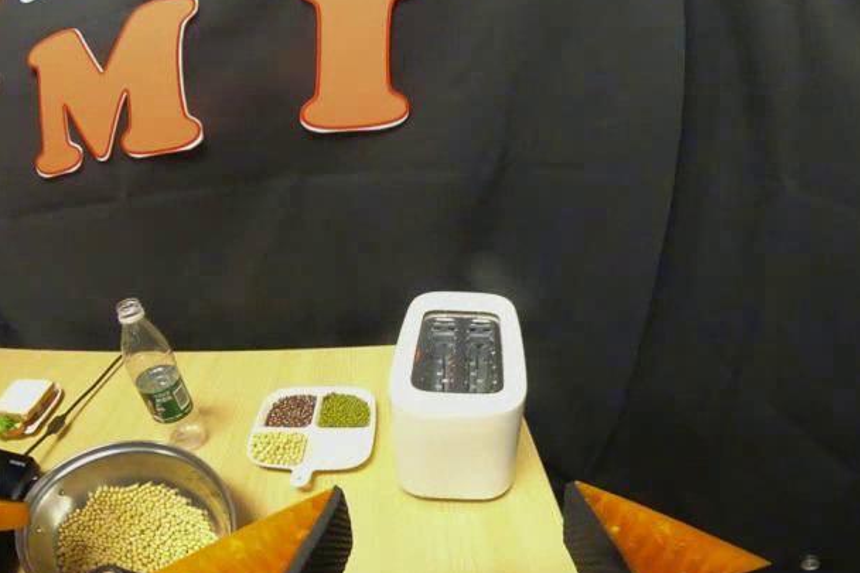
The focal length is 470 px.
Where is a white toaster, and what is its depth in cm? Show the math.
Location: (470, 466)
Opposite edges: (389, 395), (525, 395)
Span in pixels = 525 − 389 = 136 px
Real span ≈ 11.2 cm
Depth = focal length × real span ÷ span in pixels = 470 × 11.2 ÷ 136 = 38.7 cm
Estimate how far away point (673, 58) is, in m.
0.600
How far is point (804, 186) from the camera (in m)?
0.497
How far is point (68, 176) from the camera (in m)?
0.546
